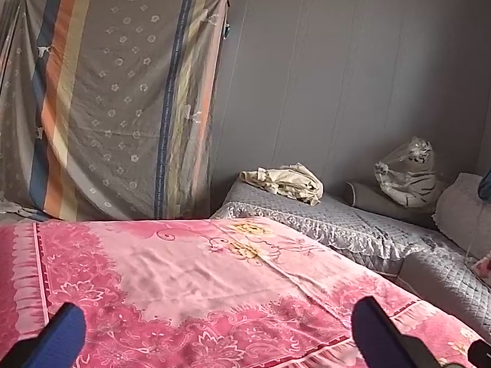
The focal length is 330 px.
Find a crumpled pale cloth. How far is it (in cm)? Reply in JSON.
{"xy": [289, 181], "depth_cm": 194.5}
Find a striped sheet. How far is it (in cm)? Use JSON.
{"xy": [121, 97], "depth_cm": 188.9}
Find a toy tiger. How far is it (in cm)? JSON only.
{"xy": [413, 173], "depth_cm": 208.0}
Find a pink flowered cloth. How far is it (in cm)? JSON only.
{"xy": [196, 276], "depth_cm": 55.3}
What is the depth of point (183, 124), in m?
1.895
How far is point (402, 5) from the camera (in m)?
1.968
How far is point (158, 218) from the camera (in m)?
2.039
